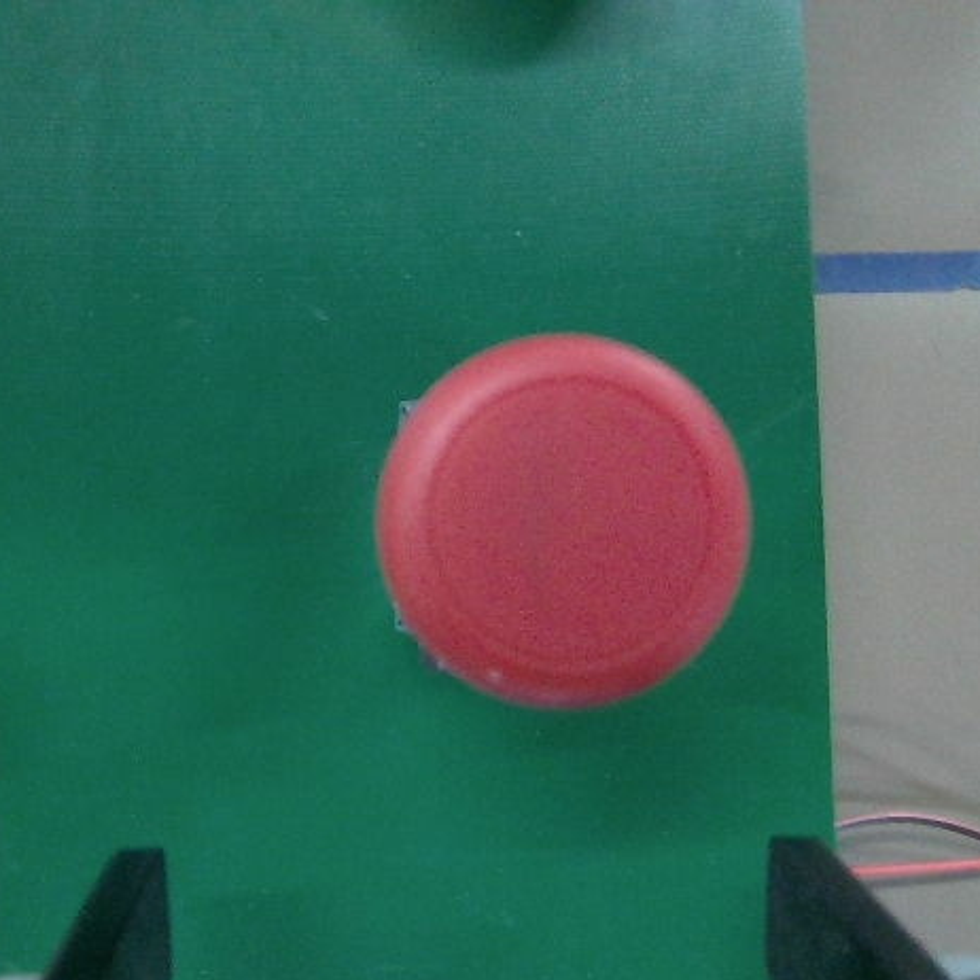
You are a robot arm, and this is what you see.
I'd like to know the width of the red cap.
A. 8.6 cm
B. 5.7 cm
B
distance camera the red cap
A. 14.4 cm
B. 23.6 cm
A
